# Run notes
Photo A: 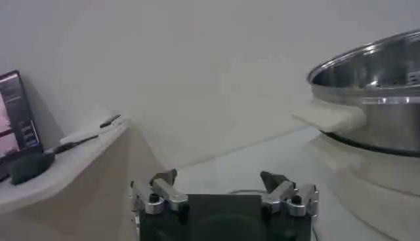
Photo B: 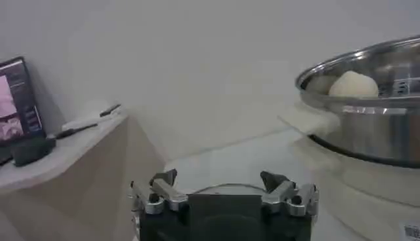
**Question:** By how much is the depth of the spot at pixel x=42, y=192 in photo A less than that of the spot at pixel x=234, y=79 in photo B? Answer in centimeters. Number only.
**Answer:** 29.1

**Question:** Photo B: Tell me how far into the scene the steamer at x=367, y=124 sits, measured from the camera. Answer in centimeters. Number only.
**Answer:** 22.3

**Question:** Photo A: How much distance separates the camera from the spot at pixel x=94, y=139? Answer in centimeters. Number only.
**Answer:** 53.7

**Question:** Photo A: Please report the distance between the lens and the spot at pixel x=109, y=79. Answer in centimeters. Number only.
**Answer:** 61.8

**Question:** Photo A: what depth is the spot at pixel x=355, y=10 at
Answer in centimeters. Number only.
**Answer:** 55.5

